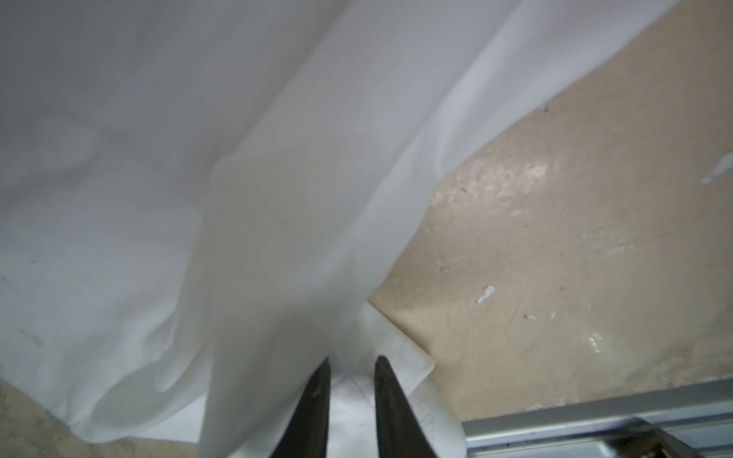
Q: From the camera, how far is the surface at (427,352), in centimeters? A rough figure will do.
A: ~12 cm
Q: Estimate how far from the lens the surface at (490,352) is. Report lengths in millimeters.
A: ~119 mm
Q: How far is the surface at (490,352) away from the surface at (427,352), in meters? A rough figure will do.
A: ~0.03 m
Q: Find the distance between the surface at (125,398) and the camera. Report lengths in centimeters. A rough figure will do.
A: ~12 cm
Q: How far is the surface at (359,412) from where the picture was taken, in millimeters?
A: ~99 mm
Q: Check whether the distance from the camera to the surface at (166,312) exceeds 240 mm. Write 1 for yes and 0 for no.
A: 0
